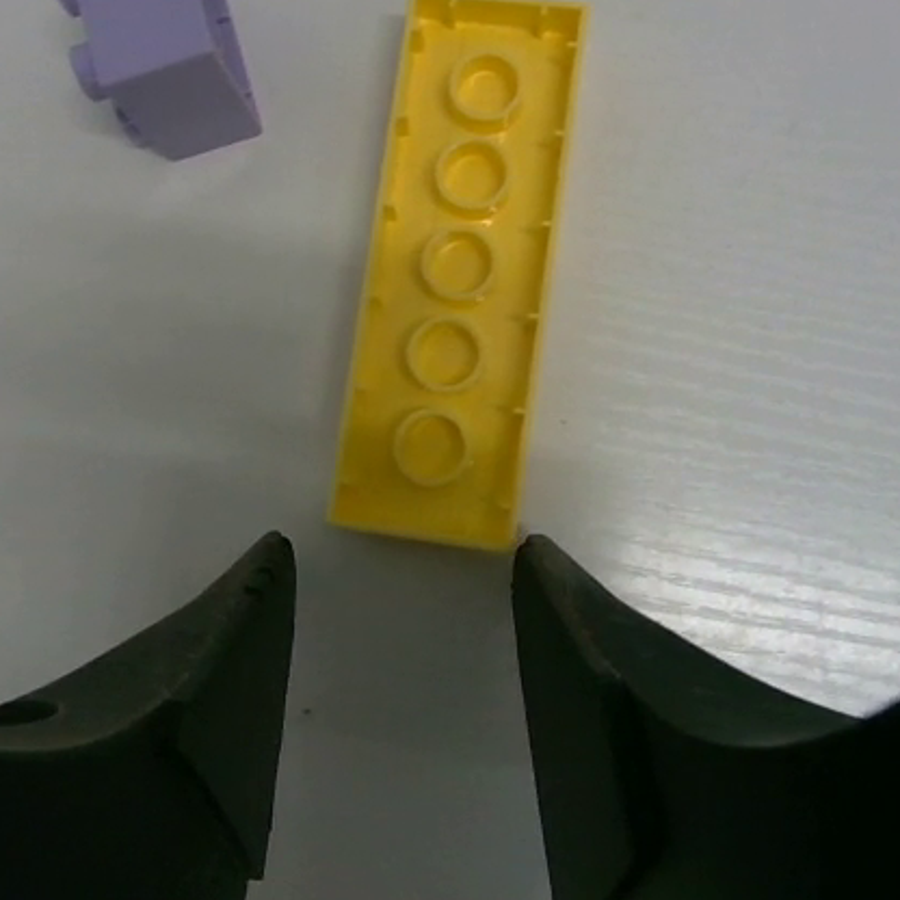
Sideways, where's the purple lego at (161, 50) compared to the fingertips?
Answer: The sideways correction needed to align the end effector with the purple lego at (161, 50) is 37 mm to the left.
How far in front of the tool tip does the long yellow lego at (435, 422) sit along the gripper's axis, ignoring sideways offset?
Answer: The remaining forward travel before the fingers are even with the long yellow lego at (435, 422) is 17 mm.
Is the purple lego at (161, 50) still farther away than 30 mm along the line the tool tip is pointing? Return a boolean.
Answer: True
In the left-right direction, how far is the long yellow lego at (435, 422) from the fingers?
Answer: The sideways correction needed to align the end effector with the long yellow lego at (435, 422) is 6 mm to the right.
